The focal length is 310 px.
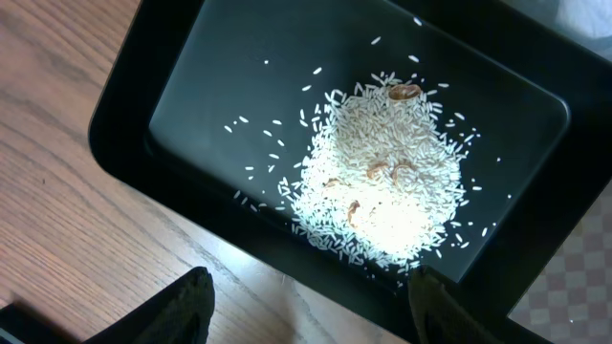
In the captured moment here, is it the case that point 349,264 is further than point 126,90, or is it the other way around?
point 349,264

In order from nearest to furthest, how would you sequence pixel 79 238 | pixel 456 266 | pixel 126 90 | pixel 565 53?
pixel 565 53
pixel 126 90
pixel 456 266
pixel 79 238

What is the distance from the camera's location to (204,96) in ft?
0.703

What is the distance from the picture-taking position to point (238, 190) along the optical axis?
22.2cm

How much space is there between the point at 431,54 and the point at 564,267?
0.172 meters

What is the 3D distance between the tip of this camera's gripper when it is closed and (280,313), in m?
0.163

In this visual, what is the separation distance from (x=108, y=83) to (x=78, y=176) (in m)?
0.099

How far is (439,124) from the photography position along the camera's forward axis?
0.204 metres

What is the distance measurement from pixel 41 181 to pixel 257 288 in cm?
18.5

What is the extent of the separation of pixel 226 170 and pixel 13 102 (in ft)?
0.552

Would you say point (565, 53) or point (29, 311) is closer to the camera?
point (565, 53)

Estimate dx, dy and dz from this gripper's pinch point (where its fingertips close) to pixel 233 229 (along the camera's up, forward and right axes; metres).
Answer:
(-0.003, 0.104, -0.047)

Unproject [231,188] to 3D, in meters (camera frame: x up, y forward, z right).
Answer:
(-0.011, 0.222, -0.055)

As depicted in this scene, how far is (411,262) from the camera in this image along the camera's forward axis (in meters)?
0.220

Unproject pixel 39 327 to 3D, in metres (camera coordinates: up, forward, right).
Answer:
(-0.128, 0.256, -0.223)

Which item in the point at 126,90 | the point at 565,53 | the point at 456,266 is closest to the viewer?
the point at 565,53

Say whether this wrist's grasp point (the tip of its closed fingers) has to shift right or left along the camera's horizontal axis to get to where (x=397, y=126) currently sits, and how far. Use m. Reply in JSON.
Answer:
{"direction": "right", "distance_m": 0.059}

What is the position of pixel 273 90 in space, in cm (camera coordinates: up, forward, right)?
(5.6, 21.0, -2.3)

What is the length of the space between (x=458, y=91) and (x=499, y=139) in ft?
0.137

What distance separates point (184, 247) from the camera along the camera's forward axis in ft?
0.772

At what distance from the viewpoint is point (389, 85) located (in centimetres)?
20.3

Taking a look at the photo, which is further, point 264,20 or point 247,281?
point 247,281

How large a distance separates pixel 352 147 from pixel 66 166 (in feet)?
0.703

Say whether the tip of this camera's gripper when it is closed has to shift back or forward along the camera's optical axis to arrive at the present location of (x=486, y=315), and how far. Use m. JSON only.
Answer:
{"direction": "back", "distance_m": 0.032}

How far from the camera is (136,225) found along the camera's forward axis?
23.5 cm

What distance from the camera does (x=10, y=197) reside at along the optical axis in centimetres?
24.1

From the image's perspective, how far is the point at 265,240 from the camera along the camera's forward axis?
207 mm
